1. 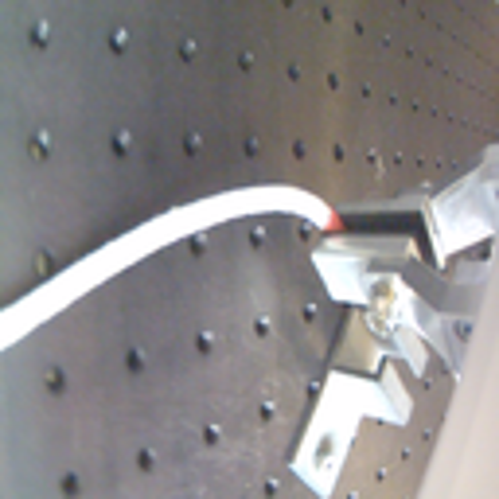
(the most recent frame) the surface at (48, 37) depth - 10.3 centimeters.
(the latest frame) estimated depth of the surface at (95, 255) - 10.4 centimeters.
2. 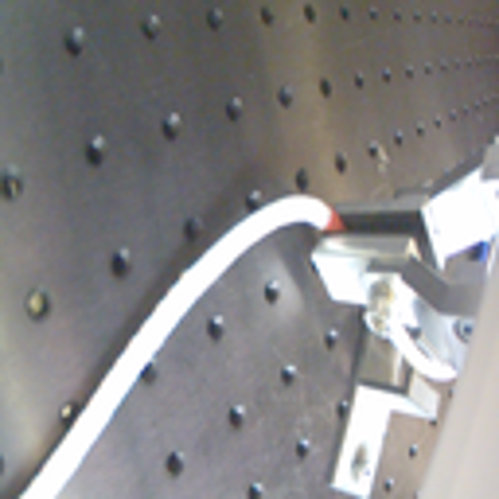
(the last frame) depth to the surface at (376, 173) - 18.0 centimeters.
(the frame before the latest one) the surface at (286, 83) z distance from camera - 15.7 centimeters.
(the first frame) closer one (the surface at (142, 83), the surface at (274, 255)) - The surface at (142, 83).
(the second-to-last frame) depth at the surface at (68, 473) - 10.3 centimeters.
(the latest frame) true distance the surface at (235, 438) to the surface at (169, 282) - 4.6 centimeters.
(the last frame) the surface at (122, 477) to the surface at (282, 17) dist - 13.3 centimeters.
